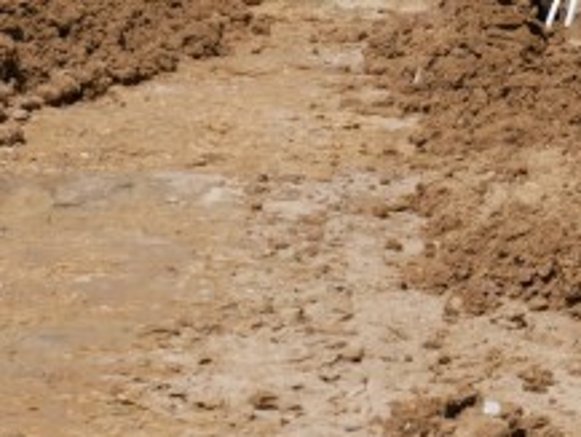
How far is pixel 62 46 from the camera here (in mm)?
9582

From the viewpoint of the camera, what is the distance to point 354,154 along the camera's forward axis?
859 centimetres

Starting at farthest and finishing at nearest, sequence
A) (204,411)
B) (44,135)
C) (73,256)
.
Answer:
1. (44,135)
2. (73,256)
3. (204,411)

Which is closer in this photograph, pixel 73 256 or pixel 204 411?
pixel 204 411

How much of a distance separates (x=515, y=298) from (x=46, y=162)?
2228mm

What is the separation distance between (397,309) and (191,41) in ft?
11.0

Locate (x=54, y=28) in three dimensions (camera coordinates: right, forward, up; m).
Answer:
(-1.05, 9.74, 0.85)

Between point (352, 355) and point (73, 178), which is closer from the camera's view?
point (352, 355)

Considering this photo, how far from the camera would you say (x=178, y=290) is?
7014mm

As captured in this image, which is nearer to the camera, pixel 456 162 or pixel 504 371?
pixel 504 371

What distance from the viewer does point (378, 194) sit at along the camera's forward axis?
8.13m

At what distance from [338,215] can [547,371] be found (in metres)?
1.64

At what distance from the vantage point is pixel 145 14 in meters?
10.2

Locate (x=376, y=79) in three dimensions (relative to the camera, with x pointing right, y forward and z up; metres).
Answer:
(0.38, 9.60, 0.62)

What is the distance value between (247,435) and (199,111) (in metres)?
3.34

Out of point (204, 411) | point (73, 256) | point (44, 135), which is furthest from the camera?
point (44, 135)

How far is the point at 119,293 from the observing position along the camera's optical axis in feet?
22.9

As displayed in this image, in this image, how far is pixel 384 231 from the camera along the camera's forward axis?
7.70 m

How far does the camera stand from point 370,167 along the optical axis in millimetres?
8429

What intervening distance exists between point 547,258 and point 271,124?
214 centimetres

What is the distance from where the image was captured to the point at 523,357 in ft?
21.4

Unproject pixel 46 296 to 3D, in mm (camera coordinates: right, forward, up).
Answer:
(-774, 6957, -246)

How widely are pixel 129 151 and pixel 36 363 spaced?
2.22 meters
